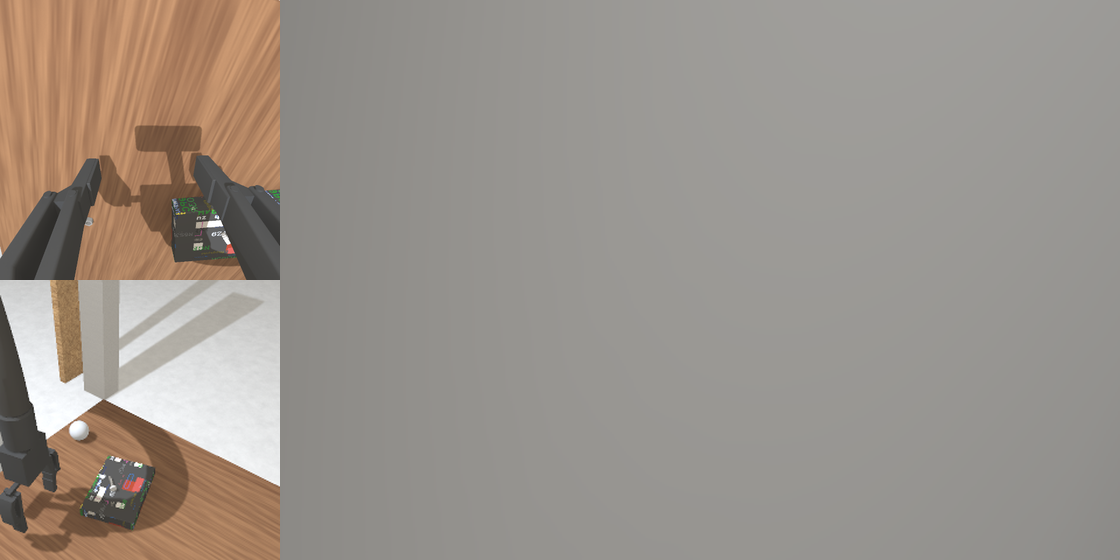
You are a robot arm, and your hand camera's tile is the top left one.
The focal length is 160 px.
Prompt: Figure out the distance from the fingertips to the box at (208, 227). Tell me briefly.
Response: Close to 0.120 metres.

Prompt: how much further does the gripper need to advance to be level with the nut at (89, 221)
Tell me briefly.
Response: The nut at (89, 221): 0.020 metres.

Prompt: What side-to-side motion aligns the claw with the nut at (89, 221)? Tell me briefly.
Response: Just about 0.070 metres to the left.

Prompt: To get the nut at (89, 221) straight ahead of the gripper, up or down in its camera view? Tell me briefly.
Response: The gripper should go down.

